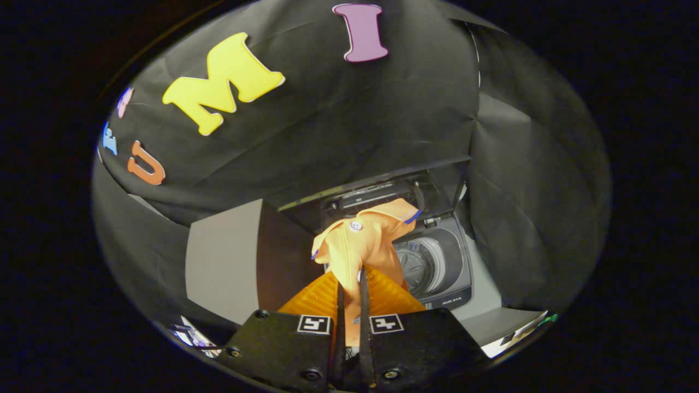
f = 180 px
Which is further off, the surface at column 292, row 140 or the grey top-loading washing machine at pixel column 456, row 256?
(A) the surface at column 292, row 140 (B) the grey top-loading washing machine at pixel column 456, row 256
A
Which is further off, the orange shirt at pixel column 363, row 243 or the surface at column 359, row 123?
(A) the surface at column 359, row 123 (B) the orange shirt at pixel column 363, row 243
A
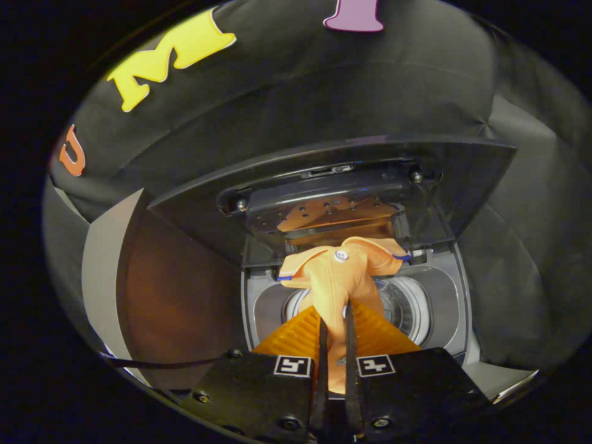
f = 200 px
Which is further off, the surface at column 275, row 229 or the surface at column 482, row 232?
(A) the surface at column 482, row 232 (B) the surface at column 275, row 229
A
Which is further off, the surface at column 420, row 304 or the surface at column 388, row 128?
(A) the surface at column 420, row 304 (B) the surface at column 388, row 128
B
